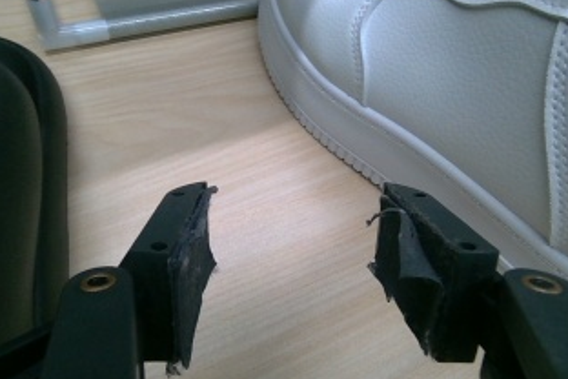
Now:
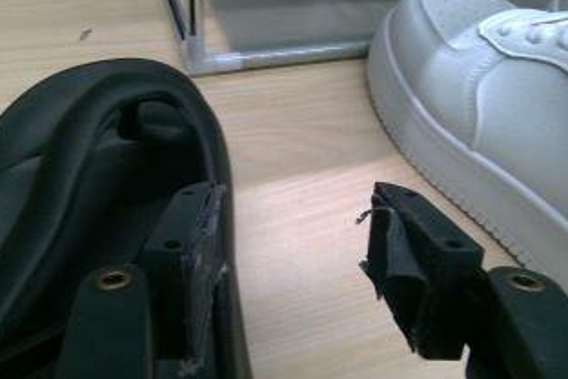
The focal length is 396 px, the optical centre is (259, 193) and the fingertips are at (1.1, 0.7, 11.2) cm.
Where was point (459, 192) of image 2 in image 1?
[357, 155]
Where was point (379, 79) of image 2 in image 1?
[267, 36]
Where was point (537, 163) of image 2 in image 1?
[430, 111]
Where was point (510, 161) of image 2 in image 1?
[403, 113]
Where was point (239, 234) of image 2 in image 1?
[93, 234]
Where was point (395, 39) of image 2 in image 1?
out of view
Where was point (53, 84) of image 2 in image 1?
out of view
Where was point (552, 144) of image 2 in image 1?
[442, 88]
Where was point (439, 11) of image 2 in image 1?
out of view
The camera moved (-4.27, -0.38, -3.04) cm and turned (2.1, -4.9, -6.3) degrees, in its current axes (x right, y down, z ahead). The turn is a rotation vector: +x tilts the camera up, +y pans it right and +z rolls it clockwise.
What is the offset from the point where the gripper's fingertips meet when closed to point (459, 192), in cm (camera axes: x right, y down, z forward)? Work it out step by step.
Match in image 1: (357, 155)
Lens distortion: small
Without the rotation = (357, 155) rotated by (-2.1, 4.9, 6.3) degrees = (396, 182)
Shift in x = 396 − 459 = -63 px
Pixels from centre = 396 − 259 = 137 px
Depth = (focal length × move right − pixels from centre × move ahead) ÷ shift = (396 × (-4.27) − 137 × (-3.04)) ÷ (-63) = (-1690.92 − (-416.48)) ÷ (-63) = -1274.44 ÷ (-63) = 20.2 cm
Right of the camera = (x − centre x) × depth ÷ focal length = (459 − 259) × 20.2 ÷ 396 = 10.2 cm
Down from the camera = (y − centre y) × depth ÷ focal length = (192 − 193) × 20.2 ÷ 396 = -0.1 cm
From the fingertips = (right, down, depth) − fingertips = (10.2, -0.1, 20.2) − (1.1, 0.7, 11.2) = (9.1, -0.8, 9.0) cm
Would the fingertips close on that exact spot? no
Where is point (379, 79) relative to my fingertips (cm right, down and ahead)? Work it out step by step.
Match in image 1: (267, 36)
Lens distortion: small
Without the rotation = (267, 36) rotated by (-2.1, 4.9, 6.3) degrees = (317, 55)
Shift in x = 317 − 379 = -62 px
Pixels from centre = 317 − 259 = 58 px
Depth = (focal length × move right − pixels from centre × move ahead) ÷ shift = (396 × (-4.27) − 58 × (-3.04)) ÷ (-62) = (-1690.92 − (-176.32)) ÷ (-62) = -1514.6 ÷ (-62) = 24.4 cm
Right of the camera = (x − centre x) × depth ÷ focal length = (379 − 259) × 24.4 ÷ 396 = 7.4 cm
Down from the camera = (y − centre y) × depth ÷ focal length = (79 − 193) × 24.4 ÷ 396 = -7.0 cm
From the fingertips = (right, down, depth) − fingertips = (7.4, -7.0, 24.4) − (1.1, 0.7, 11.2) = (6.3, -7.7, 13.2) cm
Would the fingertips close on that exact spot? no
